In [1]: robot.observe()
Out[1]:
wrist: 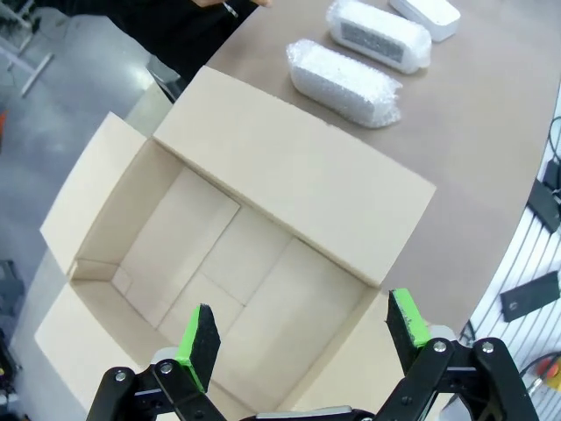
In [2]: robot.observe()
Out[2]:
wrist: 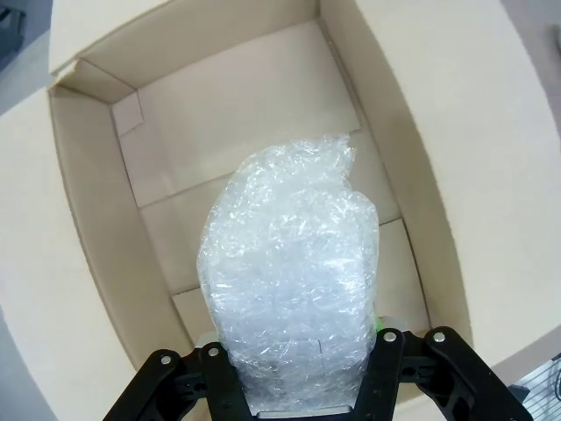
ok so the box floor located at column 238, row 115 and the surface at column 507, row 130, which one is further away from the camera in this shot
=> box floor located at column 238, row 115
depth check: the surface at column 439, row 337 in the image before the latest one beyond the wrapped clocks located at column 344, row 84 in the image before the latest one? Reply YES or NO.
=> NO
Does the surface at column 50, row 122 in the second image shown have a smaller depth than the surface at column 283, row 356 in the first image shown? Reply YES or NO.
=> YES
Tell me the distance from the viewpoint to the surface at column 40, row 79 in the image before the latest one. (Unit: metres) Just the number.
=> 2.059
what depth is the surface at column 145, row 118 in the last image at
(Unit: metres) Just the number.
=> 0.303
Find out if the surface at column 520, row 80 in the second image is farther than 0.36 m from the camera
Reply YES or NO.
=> NO
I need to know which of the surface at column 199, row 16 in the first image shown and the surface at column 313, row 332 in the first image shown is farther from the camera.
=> surface at column 199, row 16 in the first image shown
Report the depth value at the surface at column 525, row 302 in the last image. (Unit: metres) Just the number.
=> 0.181
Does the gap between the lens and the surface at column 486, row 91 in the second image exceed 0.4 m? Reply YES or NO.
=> NO
